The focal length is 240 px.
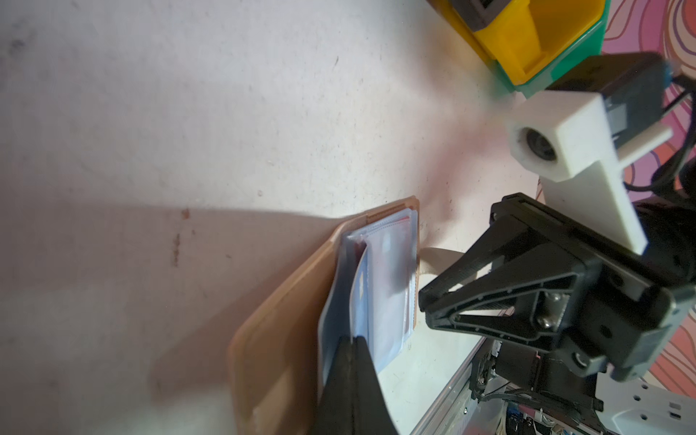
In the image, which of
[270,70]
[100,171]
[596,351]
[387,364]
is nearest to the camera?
[100,171]

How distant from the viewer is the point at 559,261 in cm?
12.6

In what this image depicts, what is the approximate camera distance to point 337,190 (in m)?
0.117

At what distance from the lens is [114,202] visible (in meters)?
0.064

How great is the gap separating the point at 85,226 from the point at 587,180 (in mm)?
189

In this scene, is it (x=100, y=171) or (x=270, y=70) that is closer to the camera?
(x=100, y=171)

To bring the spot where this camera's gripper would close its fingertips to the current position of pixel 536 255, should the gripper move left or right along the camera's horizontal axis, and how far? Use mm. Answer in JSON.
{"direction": "right", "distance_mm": 104}

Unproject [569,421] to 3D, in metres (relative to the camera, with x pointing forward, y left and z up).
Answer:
(0.337, -0.305, -0.270)

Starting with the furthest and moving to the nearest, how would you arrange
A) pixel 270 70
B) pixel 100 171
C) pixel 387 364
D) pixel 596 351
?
pixel 387 364 > pixel 596 351 > pixel 270 70 > pixel 100 171

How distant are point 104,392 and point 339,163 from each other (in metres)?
0.107

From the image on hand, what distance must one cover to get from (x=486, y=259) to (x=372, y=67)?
124 millimetres

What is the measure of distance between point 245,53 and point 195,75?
1.8cm

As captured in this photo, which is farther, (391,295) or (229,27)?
(391,295)

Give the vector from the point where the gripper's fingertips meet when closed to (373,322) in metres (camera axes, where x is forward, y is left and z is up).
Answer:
(0.056, -0.015, -0.012)

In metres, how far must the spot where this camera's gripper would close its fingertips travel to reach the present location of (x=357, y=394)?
0.028

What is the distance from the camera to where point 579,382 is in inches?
13.16

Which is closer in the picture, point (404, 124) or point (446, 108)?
point (404, 124)

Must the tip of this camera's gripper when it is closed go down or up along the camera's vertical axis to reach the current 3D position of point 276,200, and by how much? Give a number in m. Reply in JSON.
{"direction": "up", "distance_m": 0.056}

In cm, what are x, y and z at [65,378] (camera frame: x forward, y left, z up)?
(6.5, 7.6, -4.1)

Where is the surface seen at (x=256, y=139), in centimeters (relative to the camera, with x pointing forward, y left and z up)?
(8.6, 3.3, 2.5)

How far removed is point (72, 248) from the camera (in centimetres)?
6.1

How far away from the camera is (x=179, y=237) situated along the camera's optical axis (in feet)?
0.249

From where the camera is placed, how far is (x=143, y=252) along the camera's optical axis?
0.231 ft

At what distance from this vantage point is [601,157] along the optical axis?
10.0 cm

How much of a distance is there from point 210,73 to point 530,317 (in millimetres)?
196

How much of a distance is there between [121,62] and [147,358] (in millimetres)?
80

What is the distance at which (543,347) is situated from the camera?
14.9cm
